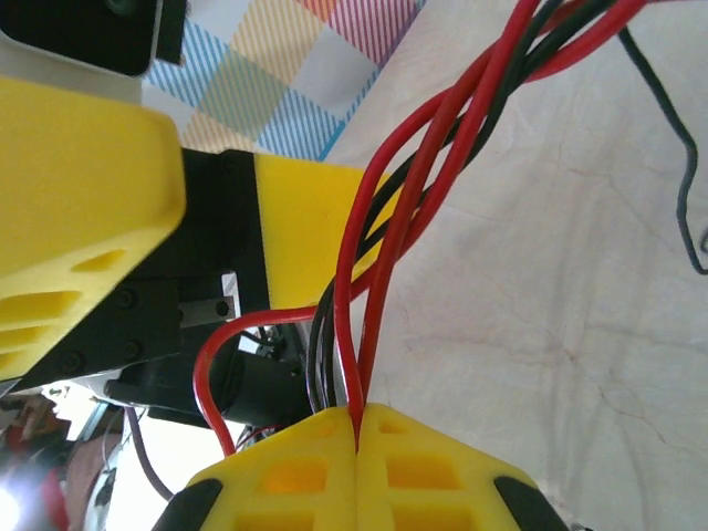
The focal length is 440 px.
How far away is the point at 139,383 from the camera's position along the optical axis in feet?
1.043

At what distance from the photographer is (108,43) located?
124mm

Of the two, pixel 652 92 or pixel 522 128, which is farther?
pixel 522 128

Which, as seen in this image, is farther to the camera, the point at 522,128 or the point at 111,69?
the point at 522,128

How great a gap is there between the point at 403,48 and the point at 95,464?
1.372 metres

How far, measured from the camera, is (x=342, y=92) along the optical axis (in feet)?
1.928

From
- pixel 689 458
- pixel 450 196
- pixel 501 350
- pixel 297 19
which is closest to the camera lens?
pixel 689 458

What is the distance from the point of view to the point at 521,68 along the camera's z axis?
68 millimetres

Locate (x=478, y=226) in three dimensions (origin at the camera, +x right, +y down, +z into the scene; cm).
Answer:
(9.1, -2.9, 30.4)

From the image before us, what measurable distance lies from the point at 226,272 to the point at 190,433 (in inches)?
20.65

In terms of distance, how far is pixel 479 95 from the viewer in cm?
6.7

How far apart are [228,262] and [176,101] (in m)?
0.464

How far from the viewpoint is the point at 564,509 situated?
0.641ft

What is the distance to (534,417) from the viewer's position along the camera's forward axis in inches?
8.74

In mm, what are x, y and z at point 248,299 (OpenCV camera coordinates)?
(-34, 11, 149)

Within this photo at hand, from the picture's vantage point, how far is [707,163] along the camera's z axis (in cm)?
20.1

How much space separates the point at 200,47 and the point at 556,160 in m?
0.435
